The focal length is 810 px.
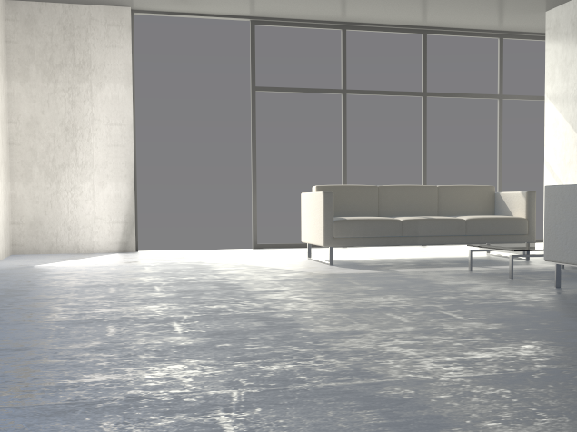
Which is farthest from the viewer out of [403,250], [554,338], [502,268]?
[403,250]

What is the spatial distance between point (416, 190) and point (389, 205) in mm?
291

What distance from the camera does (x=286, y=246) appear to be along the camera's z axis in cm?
894

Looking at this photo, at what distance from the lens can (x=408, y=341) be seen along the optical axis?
285 centimetres

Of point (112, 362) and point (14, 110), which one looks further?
point (14, 110)

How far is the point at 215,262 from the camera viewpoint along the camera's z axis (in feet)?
22.5

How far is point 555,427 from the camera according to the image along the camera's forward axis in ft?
5.69

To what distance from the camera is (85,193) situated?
833 cm

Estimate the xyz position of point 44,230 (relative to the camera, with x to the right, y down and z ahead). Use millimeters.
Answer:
(-2448, 156, 8252)

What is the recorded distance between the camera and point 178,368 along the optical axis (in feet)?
8.01

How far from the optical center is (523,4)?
8.16 m

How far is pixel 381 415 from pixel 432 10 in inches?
282

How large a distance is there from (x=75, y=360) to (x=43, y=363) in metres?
0.10

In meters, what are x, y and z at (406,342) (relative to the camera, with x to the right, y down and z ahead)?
(0.42, 0.45, 2.84)

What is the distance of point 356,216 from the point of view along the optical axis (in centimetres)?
707

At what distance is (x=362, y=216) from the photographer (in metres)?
7.08

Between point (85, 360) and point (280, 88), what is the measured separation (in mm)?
6596

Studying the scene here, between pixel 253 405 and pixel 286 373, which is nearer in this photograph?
pixel 253 405

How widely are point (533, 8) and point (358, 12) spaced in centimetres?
181

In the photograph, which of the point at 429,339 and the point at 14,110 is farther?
the point at 14,110

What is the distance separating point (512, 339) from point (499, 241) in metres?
3.98

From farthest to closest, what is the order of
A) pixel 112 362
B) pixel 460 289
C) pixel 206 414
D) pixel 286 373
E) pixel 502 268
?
pixel 502 268
pixel 460 289
pixel 112 362
pixel 286 373
pixel 206 414

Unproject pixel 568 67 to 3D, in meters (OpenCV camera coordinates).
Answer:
(2.81, -1.49, 8.00)
